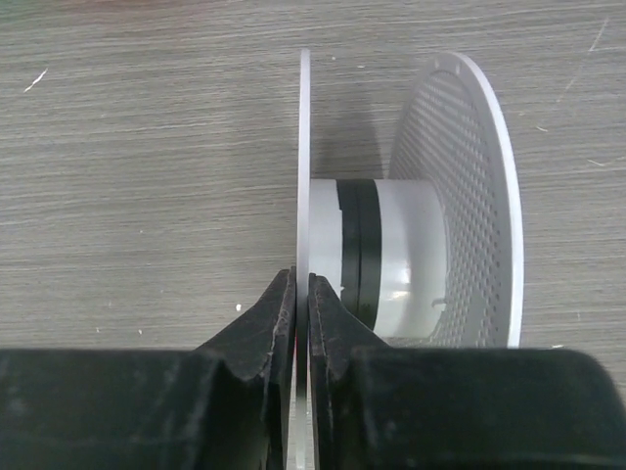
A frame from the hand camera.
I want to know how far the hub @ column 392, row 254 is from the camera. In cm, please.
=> 18.3cm.
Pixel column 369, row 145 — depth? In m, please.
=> 0.323m.
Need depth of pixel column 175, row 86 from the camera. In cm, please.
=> 32.7cm.
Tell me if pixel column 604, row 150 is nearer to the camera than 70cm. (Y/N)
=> Y.
